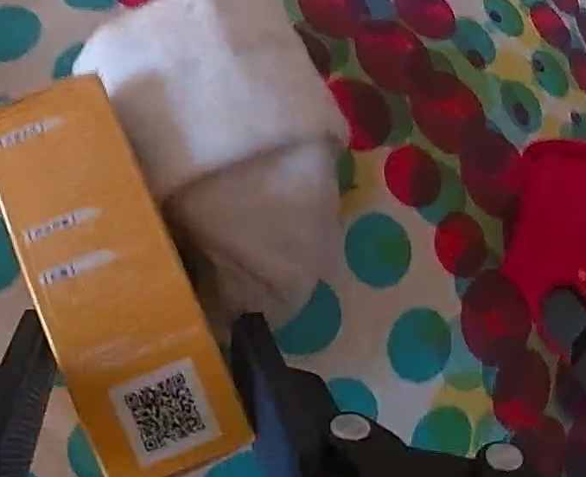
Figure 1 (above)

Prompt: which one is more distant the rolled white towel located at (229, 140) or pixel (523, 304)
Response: Pixel (523, 304).

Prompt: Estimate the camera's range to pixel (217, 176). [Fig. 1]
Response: 0.12 m.

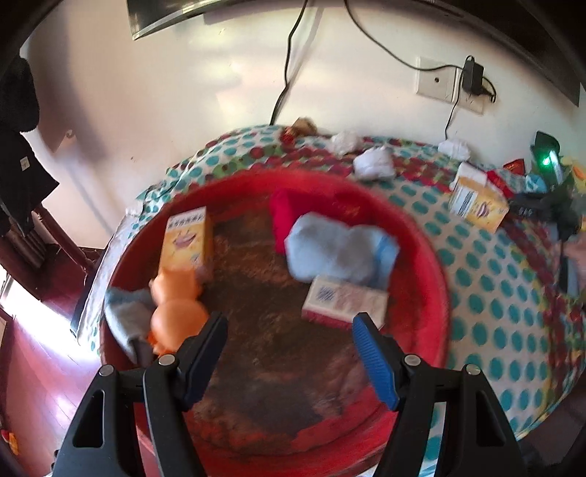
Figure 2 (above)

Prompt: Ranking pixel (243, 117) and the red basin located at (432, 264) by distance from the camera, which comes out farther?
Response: Pixel (243, 117).

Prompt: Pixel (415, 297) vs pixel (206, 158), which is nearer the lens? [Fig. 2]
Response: Pixel (415, 297).

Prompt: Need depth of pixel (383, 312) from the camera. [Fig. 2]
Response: 0.16 m.

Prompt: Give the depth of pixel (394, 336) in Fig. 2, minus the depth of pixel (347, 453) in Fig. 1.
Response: 0.09 m.

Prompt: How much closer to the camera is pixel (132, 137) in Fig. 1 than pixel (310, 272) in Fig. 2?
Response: 0.07 m.

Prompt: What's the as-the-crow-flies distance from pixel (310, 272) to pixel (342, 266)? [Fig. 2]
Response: 0.03 m.

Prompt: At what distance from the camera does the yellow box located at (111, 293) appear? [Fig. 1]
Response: 0.10 m.

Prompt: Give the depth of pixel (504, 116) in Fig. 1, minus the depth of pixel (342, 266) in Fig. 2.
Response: 0.03 m.

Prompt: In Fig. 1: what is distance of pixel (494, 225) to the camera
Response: 0.19 m.

